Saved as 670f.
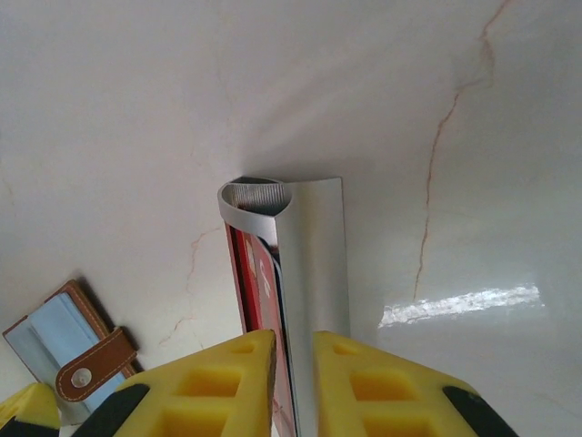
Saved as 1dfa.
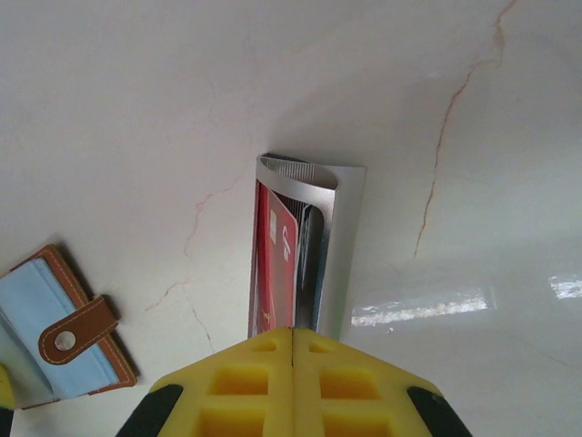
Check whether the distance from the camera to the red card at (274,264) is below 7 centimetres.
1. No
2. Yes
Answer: 1. No
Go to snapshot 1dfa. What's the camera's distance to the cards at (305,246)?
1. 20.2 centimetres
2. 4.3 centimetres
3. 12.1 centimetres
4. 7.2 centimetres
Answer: 3. 12.1 centimetres
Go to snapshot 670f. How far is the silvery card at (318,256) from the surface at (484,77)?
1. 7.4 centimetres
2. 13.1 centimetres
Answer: 1. 7.4 centimetres
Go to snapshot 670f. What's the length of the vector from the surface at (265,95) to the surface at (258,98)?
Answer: 0.3 centimetres.
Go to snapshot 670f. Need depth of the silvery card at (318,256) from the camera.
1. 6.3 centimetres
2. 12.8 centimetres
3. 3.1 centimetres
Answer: 2. 12.8 centimetres
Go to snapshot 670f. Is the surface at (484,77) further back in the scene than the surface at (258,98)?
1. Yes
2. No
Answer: 2. No
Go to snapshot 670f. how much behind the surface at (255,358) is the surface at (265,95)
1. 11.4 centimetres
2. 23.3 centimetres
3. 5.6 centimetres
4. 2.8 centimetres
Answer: 3. 5.6 centimetres
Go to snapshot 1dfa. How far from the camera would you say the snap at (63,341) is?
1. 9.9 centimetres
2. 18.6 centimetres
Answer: 2. 18.6 centimetres
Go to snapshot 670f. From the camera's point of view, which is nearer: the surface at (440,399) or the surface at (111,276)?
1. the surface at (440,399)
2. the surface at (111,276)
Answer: 1. the surface at (440,399)
